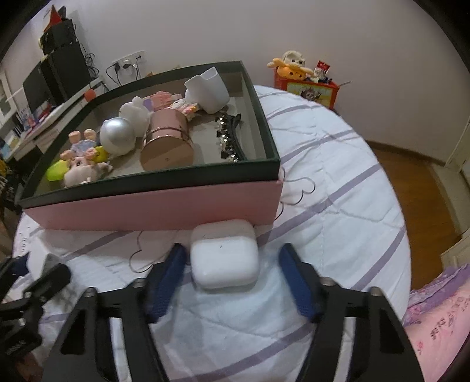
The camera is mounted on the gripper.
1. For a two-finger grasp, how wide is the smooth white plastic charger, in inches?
1.6 inches or so.
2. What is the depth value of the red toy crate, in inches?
28.9 inches, roughly.
